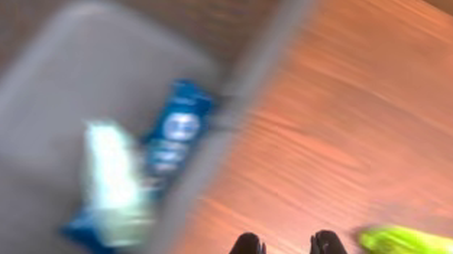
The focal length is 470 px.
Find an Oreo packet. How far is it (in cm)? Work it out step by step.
Location: (180, 127)
Opposite edges: (148, 190), (198, 86)
Size in pixels = sqrt((198 - 148)^2 + (190 - 86)^2) = 115 px
Physical size ≈ 12.1 cm
Distance = focal length * physical size / size in pixels = 470 * 12.1 / 115 = 49.5 cm
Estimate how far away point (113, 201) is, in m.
0.447
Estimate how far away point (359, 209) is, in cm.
54.4
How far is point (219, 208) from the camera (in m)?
0.523
